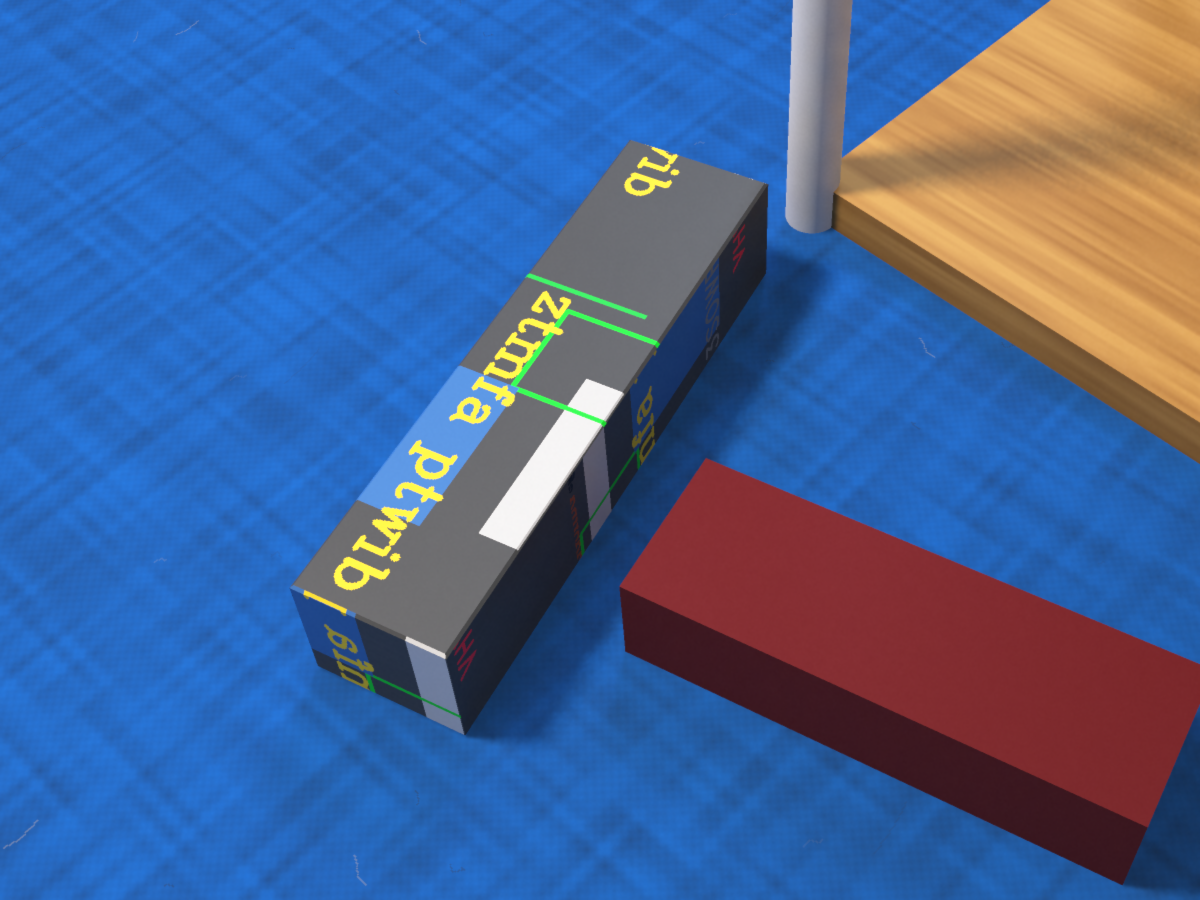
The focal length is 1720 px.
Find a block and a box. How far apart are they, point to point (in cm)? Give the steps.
Block: at (914, 665), depth ≈ 40.1 cm
Box: at (534, 437), depth ≈ 44.0 cm
Gap in the image plane ≈ 10.5 cm
Depth gap = 44.0 - 40.1 = 3.9 cm
Distance = √(gap in the image plane² + depth gap²) = √(10.5² + 3.9²) = 11.2 cm
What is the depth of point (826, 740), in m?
0.421
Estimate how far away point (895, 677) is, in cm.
40.0
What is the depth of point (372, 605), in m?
0.411
